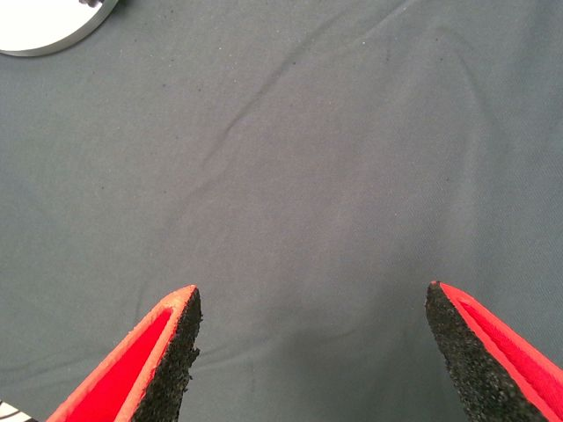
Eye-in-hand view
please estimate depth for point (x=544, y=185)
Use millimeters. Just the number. 170
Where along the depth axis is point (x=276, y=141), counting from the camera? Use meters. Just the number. 0.183
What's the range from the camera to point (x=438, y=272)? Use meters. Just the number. 0.176
